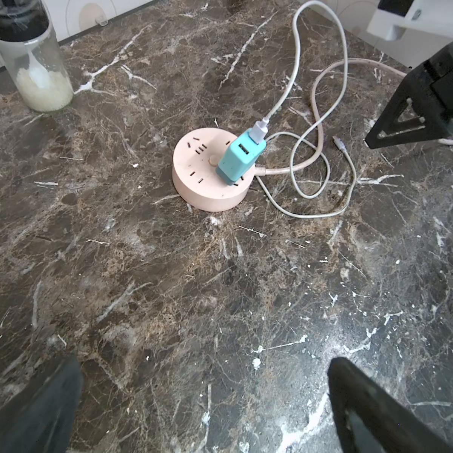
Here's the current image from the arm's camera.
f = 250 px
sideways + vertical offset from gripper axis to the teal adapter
3.9 cm to the right, 3.3 cm up

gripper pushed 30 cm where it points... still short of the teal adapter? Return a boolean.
False

